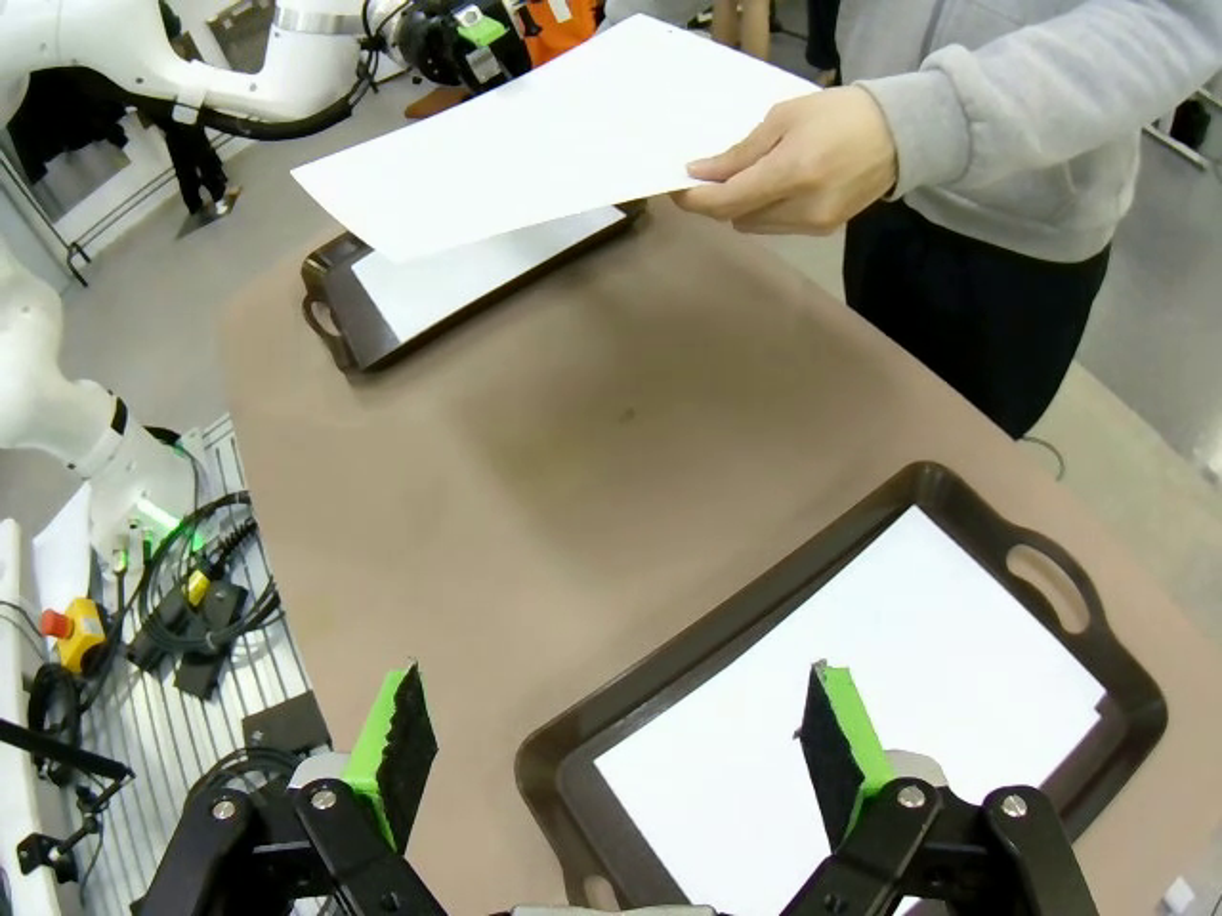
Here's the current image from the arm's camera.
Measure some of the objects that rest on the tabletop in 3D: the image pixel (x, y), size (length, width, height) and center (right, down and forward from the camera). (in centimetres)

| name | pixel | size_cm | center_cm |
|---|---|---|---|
| dark brown tray | [590, 834] | [42.9, 29.0, 2.5] | [17.2, 18.8, 40.1] |

